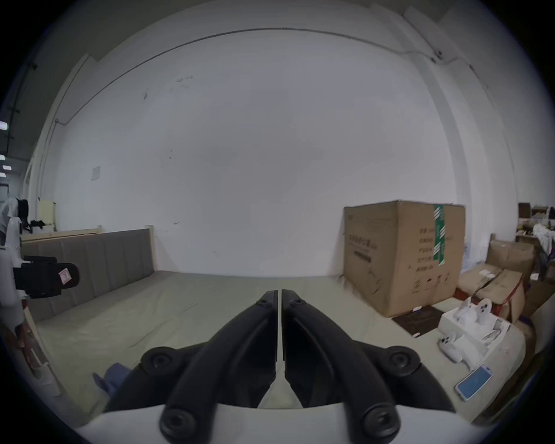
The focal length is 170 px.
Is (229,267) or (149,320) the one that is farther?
(229,267)

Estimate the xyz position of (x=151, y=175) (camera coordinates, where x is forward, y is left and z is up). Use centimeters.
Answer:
(115.3, 108.3, 40.2)

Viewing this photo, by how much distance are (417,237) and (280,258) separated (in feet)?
2.775

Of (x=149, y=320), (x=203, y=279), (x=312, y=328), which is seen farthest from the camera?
(x=203, y=279)

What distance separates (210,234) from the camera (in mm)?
1155

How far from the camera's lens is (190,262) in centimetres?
116.5

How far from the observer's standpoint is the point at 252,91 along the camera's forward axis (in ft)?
3.645

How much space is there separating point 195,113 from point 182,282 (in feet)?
4.379

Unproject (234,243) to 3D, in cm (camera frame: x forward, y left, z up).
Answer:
(115.2, 30.5, -15.0)

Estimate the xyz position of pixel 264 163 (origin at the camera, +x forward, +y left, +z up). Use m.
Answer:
(1.130, 0.088, 0.413)

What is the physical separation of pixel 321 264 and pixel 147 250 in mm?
1343

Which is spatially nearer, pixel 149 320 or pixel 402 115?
pixel 149 320

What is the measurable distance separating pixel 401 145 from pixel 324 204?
895 mm

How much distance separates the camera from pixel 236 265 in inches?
45.51

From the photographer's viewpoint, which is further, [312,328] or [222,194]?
[222,194]

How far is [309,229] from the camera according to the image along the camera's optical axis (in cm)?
113.8

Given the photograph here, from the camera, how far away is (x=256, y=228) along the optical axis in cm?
114.6

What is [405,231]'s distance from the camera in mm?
526

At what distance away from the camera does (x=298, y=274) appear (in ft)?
3.767

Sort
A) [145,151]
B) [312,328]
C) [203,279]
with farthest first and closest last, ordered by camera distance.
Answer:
[145,151]
[203,279]
[312,328]

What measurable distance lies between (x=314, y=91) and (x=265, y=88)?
0.411m

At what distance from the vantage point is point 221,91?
1.117 metres

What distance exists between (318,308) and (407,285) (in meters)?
0.412
